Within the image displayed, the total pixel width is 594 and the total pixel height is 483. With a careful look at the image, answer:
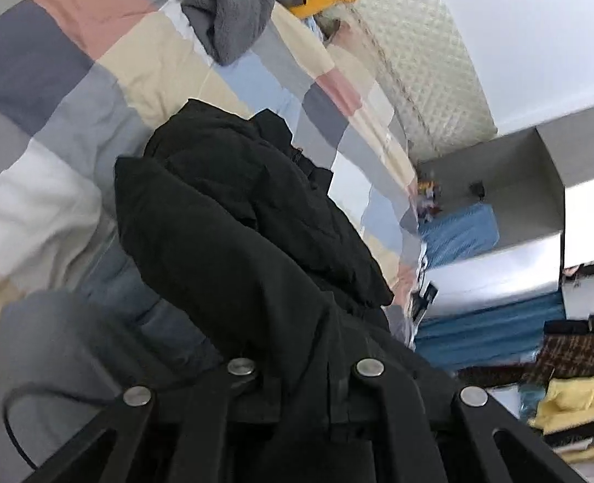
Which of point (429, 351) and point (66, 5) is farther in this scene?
point (429, 351)

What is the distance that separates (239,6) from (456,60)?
1.090 meters

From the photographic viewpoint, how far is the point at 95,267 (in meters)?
0.338

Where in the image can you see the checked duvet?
(34, 34)

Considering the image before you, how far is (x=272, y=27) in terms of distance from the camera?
77.7cm

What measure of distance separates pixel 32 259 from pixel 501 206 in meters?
2.041

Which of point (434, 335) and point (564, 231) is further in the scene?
point (434, 335)

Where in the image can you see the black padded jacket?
[247, 209]

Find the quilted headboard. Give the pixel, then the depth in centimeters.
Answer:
(406,18), 110.6 centimeters

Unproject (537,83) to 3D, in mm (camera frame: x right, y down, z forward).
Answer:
(1225, -774, 1246)

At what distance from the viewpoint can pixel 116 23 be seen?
40.5 cm

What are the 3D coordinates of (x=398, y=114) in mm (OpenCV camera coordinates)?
(453, -560, 1374)

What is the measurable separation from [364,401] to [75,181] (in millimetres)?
387

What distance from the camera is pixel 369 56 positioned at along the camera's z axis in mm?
1222

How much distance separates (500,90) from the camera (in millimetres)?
1338

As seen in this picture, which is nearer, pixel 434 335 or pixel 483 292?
pixel 483 292

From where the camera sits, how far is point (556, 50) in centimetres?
106.8

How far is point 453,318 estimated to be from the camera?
2.270 meters

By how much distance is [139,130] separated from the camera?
0.428m

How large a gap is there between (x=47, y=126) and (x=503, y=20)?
166.4cm
